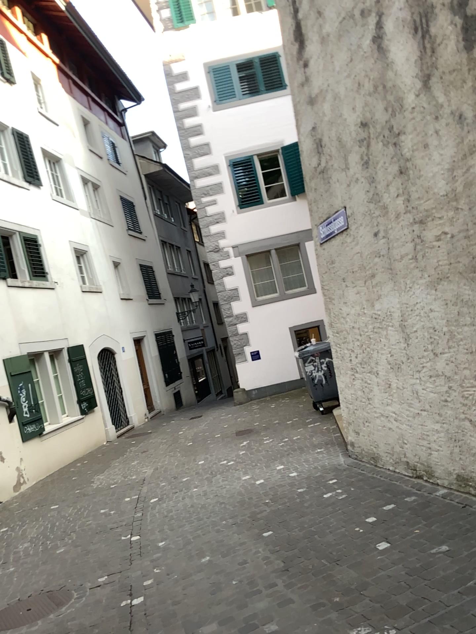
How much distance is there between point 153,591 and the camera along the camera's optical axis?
4082 mm

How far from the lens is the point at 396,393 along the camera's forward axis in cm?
473

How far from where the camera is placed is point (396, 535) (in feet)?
11.9

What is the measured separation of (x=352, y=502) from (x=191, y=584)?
1.53 meters

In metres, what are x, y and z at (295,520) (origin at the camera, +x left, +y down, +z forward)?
(-0.51, 1.85, 4.62)

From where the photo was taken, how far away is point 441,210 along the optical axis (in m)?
3.55

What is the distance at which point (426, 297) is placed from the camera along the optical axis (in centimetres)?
395

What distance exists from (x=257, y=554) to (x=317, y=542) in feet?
1.65

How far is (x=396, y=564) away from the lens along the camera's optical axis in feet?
10.5

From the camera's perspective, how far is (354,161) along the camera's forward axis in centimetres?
476

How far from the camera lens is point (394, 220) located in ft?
13.9

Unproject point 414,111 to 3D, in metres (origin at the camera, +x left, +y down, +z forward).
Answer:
(-1.22, -1.37, 3.63)

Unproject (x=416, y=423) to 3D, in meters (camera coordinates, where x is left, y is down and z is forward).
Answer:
(-1.53, 0.96, 4.47)

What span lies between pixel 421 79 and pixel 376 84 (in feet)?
2.11

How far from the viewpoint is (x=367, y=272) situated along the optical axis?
4980mm
